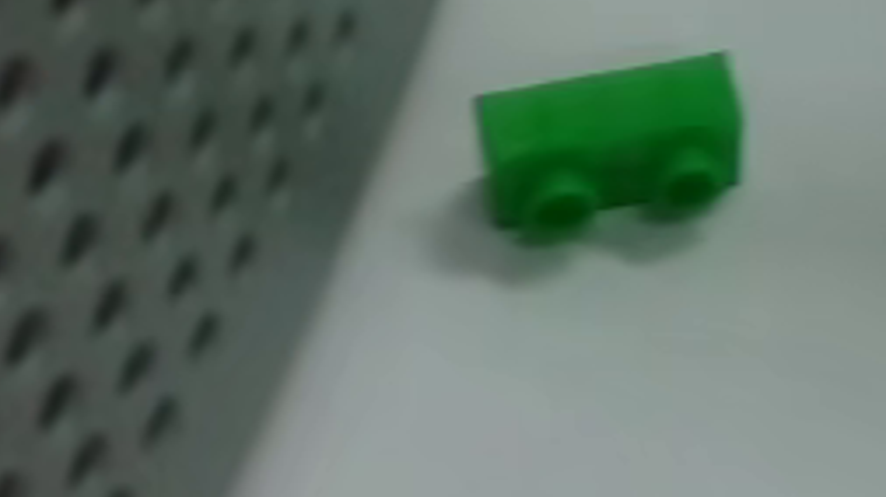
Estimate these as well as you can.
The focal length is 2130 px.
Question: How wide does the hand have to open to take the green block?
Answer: 1.8 centimetres.

